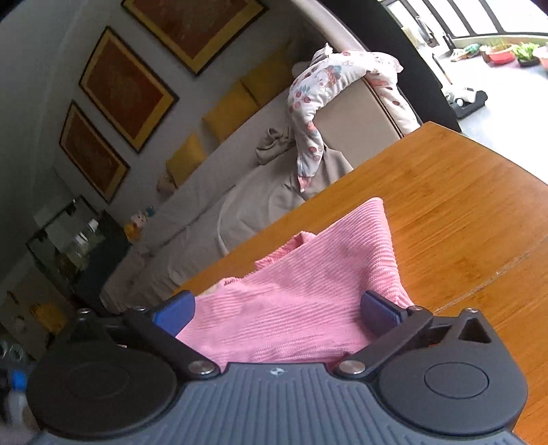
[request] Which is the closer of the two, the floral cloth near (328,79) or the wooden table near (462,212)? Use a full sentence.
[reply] Looking at the floral cloth near (328,79) and the wooden table near (462,212), what sits nearer the lens is the wooden table.
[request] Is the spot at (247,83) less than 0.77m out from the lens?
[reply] No
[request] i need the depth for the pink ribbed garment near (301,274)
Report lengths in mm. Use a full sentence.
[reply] The estimated depth of the pink ribbed garment near (301,274) from the camera is 180mm.
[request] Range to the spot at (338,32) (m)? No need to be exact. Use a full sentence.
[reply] From where the picture was taken, the spot at (338,32) is about 0.79m away.
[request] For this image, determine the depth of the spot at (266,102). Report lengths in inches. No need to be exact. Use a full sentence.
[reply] The estimated depth of the spot at (266,102) from the camera is 56in.
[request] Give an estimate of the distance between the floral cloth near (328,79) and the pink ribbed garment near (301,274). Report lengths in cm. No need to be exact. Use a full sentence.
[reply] The floral cloth near (328,79) and the pink ribbed garment near (301,274) sit about 68cm from each other.
